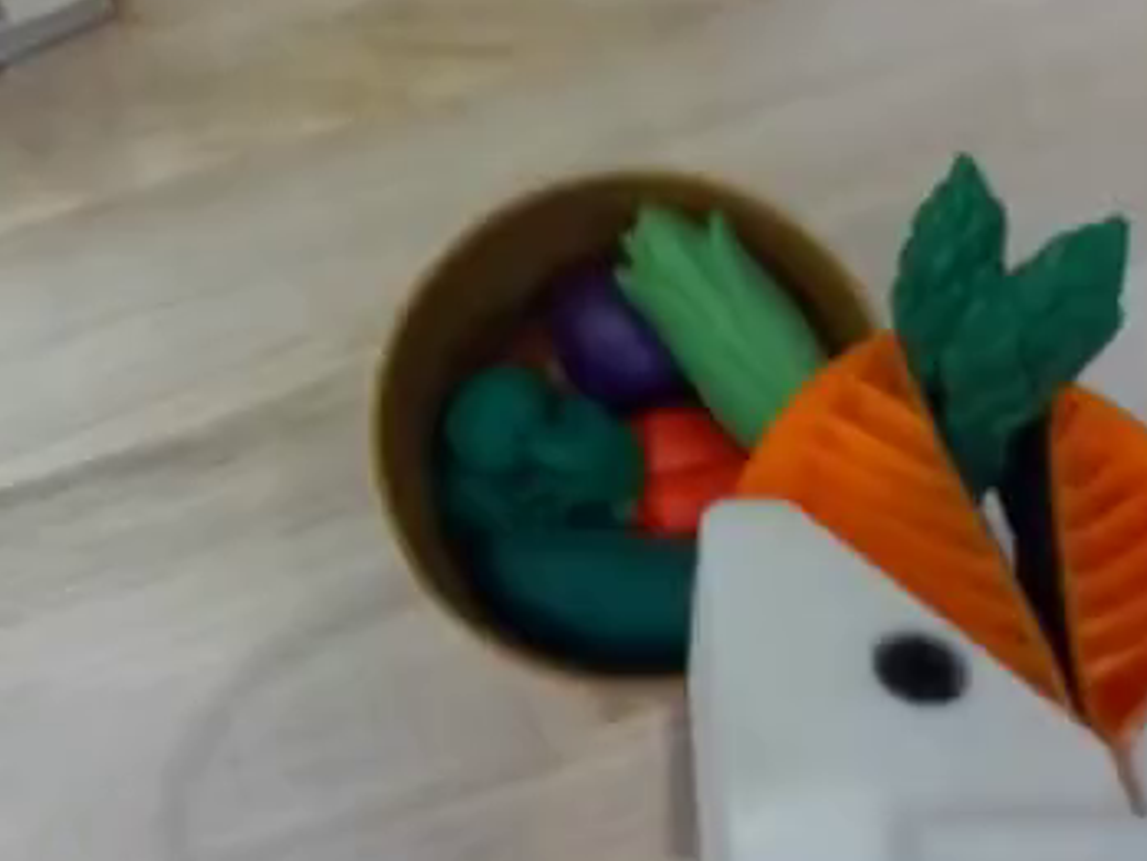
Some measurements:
Q1. Does the vegetable at (609, 346) measure less than 0.072 m from side to side? Return a boolean.
A1. True

Q2. What is the length of the vegetable at (609, 346) at its widest or tallest, whichever is longer, in m? Round it.
A2. 0.05 m

Q3. If I'm looking through this camera, how far away is the vegetable at (609, 346), in m? Round it.
A3. 0.36 m

